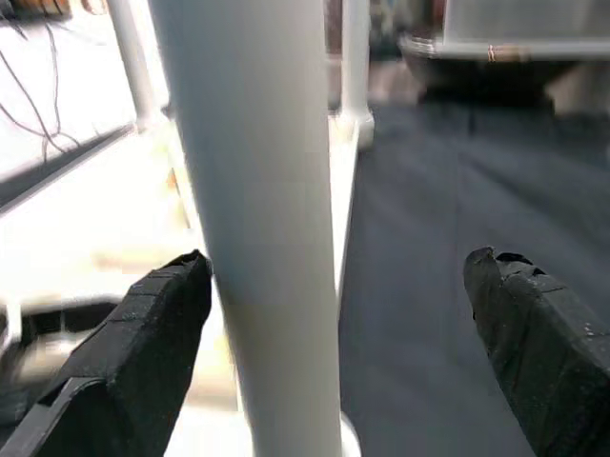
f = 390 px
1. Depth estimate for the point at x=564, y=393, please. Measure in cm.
6.5 centimetres
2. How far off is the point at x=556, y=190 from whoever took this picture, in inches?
17.0 inches
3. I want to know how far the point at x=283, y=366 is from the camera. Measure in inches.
4.0 inches
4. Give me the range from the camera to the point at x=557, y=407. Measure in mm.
66 millimetres
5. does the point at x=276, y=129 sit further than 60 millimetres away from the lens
yes
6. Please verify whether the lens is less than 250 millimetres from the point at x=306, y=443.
yes
